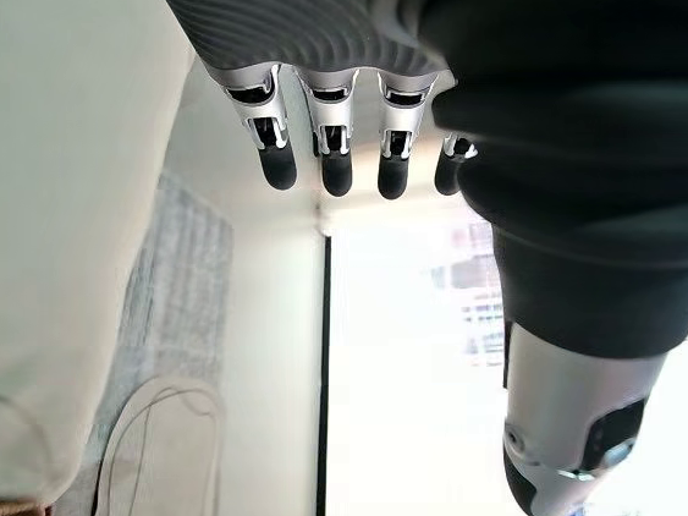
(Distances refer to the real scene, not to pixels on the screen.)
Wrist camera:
straight-line distance the point at (535, 269) to the point at (400, 378):
198 cm
the point at (329, 308) depth (from camera):
219 cm
nearer the camera, the point at (427, 396) or the point at (330, 181):
the point at (330, 181)
the point at (357, 340) camera distance:
208 cm
the point at (535, 269) distance from lens:
6 cm
the point at (133, 111) camera distance:
41 cm
